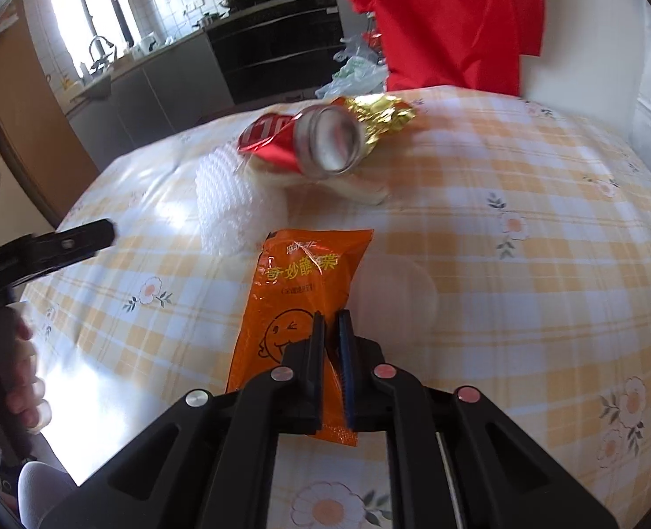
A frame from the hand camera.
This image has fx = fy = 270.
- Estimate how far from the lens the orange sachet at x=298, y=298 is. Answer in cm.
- Approximately 13.1 cm.
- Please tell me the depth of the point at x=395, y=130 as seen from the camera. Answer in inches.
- About 10.0 in.
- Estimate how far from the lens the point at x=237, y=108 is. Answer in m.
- I'd estimate 1.706 m.
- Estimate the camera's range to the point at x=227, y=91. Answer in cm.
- Its depth is about 160.3 cm.
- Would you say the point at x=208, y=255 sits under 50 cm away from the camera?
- yes
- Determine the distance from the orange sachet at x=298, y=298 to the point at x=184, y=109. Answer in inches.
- Close to 83.0 in.
